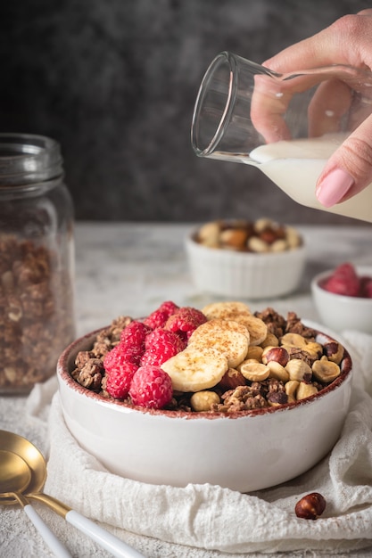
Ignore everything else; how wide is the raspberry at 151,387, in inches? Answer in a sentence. The physical width of the raspberry at 151,387 comes out to 0.8 inches.
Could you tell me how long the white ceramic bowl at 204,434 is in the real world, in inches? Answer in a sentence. The estimated length of the white ceramic bowl at 204,434 is 5.3 inches.
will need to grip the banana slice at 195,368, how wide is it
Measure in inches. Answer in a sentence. From the image, the width of the banana slice at 195,368 is estimated at 1.2 inches.
